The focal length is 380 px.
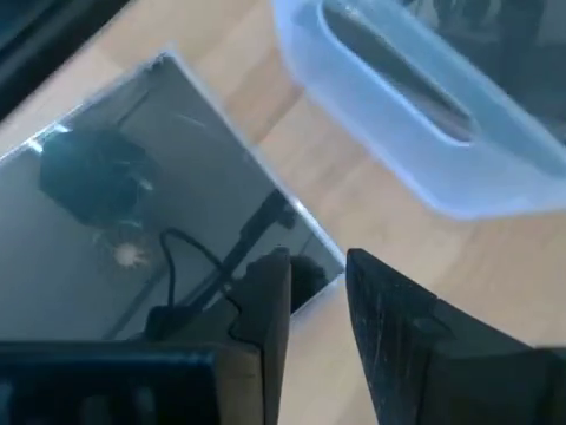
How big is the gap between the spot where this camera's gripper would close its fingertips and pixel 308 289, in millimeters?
42

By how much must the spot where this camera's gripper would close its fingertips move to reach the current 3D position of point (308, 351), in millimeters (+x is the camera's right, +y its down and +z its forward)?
(0, 35, 39)

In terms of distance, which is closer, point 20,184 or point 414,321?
point 414,321

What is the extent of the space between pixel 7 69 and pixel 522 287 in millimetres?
239

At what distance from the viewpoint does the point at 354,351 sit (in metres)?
0.149

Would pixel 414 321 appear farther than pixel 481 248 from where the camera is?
No

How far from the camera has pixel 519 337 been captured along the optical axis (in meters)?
0.154

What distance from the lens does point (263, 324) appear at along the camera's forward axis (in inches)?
2.61

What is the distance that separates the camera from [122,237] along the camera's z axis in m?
0.147

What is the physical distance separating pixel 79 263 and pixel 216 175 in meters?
0.062

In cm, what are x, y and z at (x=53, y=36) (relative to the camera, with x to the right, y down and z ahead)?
(-10.3, -7.9, 16.9)

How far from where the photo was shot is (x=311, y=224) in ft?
0.510

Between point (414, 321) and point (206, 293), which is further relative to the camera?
point (206, 293)

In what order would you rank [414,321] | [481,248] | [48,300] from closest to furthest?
[414,321] → [48,300] → [481,248]

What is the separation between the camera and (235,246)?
14.9 cm

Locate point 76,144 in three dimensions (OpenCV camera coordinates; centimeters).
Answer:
(-8.4, -2.8, 15.5)

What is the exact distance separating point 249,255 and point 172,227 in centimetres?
3.2

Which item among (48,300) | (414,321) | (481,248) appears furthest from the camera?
(481,248)

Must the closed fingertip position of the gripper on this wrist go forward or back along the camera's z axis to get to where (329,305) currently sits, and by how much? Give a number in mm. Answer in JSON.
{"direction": "forward", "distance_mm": 43}

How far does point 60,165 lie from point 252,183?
0.255ft

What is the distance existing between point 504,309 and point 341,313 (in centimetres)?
6.7

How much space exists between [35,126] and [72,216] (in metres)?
0.044

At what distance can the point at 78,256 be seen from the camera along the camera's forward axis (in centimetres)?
14.5

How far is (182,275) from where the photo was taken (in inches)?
5.74

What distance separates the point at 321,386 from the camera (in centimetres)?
14.6

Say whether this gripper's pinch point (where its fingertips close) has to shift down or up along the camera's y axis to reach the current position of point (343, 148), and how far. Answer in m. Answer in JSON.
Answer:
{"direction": "up", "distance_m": 0.047}

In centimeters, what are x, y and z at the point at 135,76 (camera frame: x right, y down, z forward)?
(-6.2, -5.7, 15.9)
